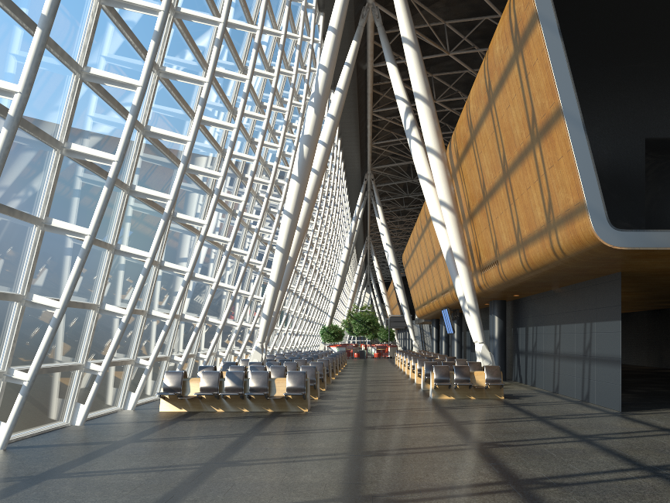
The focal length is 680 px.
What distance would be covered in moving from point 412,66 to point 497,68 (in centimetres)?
724

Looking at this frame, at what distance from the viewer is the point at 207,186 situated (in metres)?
17.8

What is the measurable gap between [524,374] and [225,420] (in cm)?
1355

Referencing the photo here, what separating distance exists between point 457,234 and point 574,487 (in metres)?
15.3

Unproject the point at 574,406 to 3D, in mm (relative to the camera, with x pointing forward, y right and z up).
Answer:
(15428, 5585, -3595)

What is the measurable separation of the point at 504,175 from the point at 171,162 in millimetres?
7435

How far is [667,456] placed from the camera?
874 centimetres

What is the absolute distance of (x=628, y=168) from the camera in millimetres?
17131

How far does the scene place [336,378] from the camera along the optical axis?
26592mm

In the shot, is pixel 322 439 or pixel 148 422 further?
pixel 148 422

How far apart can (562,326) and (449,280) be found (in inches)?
406

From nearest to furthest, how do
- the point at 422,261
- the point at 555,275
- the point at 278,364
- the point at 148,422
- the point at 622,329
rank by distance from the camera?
the point at 148,422 → the point at 555,275 → the point at 278,364 → the point at 422,261 → the point at 622,329

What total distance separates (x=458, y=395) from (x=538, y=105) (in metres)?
8.20

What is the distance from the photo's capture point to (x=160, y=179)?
14.5 metres

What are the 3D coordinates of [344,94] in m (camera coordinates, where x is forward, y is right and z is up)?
(26.49, 0.38, 5.82)

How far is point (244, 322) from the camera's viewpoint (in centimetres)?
2750

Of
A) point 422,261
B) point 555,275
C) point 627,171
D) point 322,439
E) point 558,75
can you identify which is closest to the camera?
point 322,439

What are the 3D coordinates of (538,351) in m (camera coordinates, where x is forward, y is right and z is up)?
(21.48, 6.52, -3.20)

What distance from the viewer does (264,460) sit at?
8679mm

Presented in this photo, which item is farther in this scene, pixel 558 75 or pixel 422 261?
pixel 422 261

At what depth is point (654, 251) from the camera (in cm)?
1124

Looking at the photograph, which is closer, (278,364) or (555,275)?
(555,275)

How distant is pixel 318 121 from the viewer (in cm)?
2178
